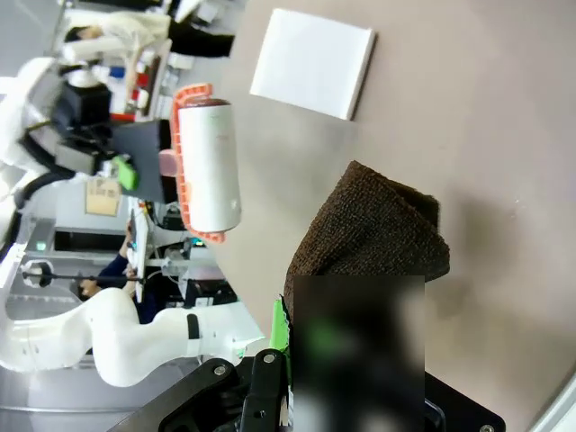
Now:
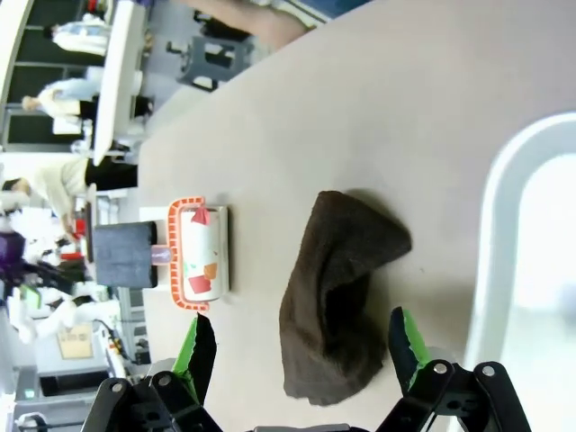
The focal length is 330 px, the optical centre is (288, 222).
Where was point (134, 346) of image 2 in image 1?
[164, 211]
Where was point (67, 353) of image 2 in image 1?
[91, 207]
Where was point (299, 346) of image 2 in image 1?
moved
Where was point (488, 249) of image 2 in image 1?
out of view
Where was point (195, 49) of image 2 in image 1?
out of view
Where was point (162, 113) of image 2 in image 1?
out of view
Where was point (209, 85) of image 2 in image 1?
out of view
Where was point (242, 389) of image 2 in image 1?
hidden
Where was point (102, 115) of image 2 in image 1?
out of view
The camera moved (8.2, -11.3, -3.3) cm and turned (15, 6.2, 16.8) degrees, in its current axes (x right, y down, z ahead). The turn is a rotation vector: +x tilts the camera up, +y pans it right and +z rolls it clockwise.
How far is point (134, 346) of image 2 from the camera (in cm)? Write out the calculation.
Same point in image 1: (164, 211)
Lens distortion: too large to triangulate
Estimated depth ~ 183.2 cm
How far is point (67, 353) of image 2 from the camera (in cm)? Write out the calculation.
Same point in image 1: (91, 207)
Lens distortion: too large to triangulate
Estimated depth ~ 238.1 cm
